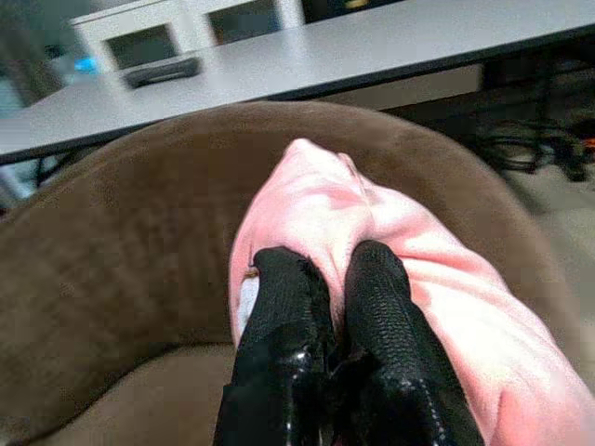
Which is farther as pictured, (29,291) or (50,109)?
(50,109)

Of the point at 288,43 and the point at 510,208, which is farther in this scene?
the point at 288,43

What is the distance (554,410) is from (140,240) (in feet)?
1.89

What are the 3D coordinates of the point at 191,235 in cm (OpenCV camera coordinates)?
(-15.6, 2.3, 55.9)

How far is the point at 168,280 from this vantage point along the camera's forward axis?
0.59 meters

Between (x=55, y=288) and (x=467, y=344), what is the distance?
619 mm

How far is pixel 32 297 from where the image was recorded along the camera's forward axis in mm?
546

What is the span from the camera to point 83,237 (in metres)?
0.57

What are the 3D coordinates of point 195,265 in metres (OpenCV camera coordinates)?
(-0.153, 0.068, 0.569)

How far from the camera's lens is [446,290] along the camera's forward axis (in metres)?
0.11

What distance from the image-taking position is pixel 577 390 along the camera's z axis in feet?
0.27

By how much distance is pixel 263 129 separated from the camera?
20.76 inches

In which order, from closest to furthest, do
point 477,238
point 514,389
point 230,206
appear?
point 514,389 < point 477,238 < point 230,206

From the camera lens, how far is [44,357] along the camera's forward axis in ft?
1.82

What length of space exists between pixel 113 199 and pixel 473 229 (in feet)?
1.62

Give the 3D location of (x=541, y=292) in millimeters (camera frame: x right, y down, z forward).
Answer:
(195, 58, 307)

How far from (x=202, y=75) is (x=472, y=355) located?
0.89m

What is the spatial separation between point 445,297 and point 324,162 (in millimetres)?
71

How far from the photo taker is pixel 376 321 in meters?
0.07

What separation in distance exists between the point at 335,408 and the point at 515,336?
2.15 inches

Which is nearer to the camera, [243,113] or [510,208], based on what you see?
[510,208]

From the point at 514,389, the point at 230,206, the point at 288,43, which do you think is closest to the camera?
the point at 514,389

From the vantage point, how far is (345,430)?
6.5cm
